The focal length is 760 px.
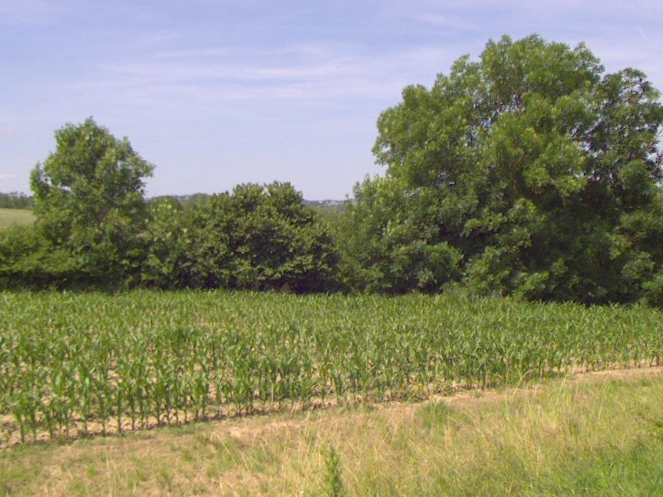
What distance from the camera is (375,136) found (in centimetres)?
3466

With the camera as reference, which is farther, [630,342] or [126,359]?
[630,342]

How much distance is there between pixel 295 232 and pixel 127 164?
6.69 m

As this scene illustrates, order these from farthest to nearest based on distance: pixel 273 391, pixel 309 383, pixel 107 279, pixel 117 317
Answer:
pixel 107 279
pixel 117 317
pixel 309 383
pixel 273 391

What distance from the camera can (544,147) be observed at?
3095 centimetres

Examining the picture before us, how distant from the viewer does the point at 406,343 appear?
14901 millimetres

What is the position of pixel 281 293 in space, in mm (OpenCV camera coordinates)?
(-1926, 1658, 28826)

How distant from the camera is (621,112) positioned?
34488 millimetres

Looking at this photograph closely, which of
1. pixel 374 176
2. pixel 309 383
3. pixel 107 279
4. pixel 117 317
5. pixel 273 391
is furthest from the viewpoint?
pixel 374 176

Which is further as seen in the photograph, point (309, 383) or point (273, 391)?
point (309, 383)

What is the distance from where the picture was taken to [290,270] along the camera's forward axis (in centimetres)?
2927

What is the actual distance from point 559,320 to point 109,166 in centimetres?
1605

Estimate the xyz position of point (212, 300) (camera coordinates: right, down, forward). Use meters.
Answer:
(-3.73, 1.57, 23.65)

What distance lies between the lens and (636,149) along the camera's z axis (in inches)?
1372

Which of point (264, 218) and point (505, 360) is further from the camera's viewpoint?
point (264, 218)

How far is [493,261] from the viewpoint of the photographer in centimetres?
3124

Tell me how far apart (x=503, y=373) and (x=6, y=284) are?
1833 cm

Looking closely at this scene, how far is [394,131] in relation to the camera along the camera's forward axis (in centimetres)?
3292

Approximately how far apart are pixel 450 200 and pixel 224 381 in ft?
68.3

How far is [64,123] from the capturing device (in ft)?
89.8

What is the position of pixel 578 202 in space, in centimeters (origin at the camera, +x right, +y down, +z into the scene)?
(1115, -199, 3514)

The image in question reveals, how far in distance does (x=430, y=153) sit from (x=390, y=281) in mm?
7900

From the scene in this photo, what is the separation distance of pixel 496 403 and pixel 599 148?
976 inches
